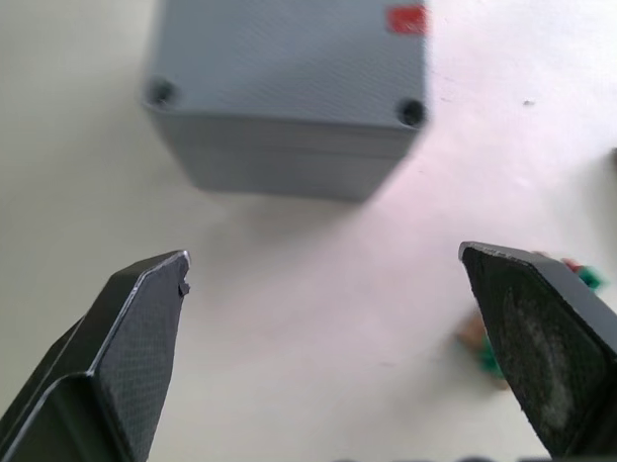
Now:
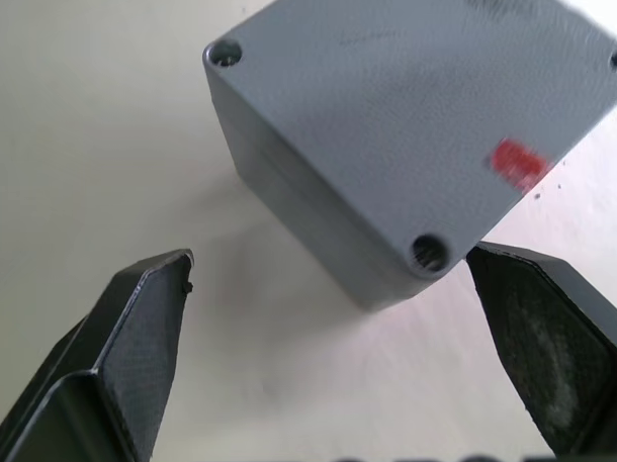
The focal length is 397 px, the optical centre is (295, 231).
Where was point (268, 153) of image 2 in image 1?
moved
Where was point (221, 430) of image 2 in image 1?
hidden
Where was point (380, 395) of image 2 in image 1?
[263, 287]
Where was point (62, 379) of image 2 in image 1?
on the gripper
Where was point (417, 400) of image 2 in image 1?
[294, 287]
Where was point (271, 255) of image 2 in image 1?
[157, 178]
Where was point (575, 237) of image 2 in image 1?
[427, 138]
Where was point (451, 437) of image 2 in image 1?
[324, 312]
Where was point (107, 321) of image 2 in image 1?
on the gripper
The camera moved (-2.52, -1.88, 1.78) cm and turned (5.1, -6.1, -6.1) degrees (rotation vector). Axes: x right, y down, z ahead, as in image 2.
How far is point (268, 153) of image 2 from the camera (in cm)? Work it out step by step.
Match in image 1: it moved, so can't triangulate
Estimated depth ≈ 9.9 cm
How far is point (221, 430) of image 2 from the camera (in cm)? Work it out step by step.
Match in image 1: hidden, so can't triangulate
Estimated depth ≈ 11.3 cm
